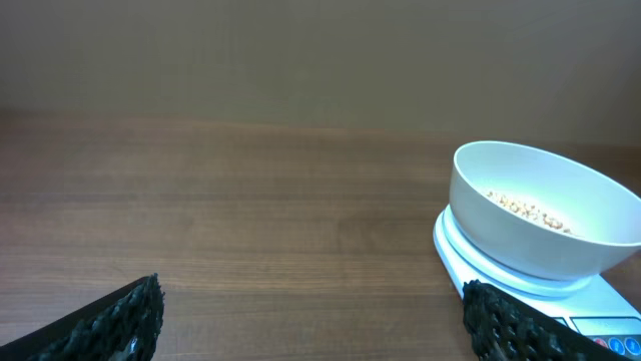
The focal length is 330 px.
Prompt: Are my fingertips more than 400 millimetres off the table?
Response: nope

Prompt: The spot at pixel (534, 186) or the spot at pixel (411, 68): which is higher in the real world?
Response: the spot at pixel (411, 68)

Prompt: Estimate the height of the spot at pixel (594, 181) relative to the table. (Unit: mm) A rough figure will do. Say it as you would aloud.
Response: ninety-five millimetres

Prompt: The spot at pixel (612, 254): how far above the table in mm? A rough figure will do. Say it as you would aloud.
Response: ninety-one millimetres

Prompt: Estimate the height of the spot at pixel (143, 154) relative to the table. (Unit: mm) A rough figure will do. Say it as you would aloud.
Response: zero millimetres

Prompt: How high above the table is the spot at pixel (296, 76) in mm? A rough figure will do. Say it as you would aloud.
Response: eighty-seven millimetres

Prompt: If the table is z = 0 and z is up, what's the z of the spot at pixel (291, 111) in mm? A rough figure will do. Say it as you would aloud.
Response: twenty-three millimetres

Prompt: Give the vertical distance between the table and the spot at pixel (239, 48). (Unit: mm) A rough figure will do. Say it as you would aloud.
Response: one hundred twenty-four millimetres

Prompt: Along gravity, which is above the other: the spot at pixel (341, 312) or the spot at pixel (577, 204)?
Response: the spot at pixel (577, 204)

